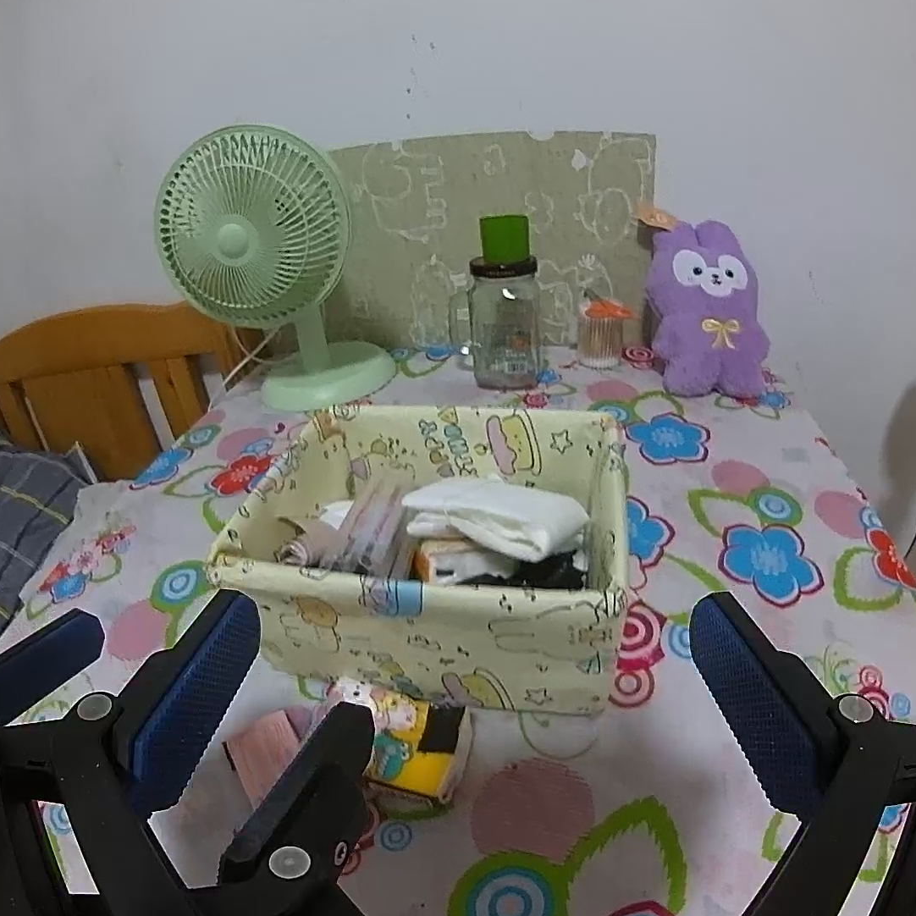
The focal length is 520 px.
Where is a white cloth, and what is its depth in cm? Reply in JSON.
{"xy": [521, 522], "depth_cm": 25.1}
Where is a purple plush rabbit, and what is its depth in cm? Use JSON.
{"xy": [710, 339], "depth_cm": 49.7}
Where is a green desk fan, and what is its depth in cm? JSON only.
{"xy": [254, 217], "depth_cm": 41.2}
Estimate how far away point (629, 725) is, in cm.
23.1
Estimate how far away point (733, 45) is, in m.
0.43
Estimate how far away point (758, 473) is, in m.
0.40
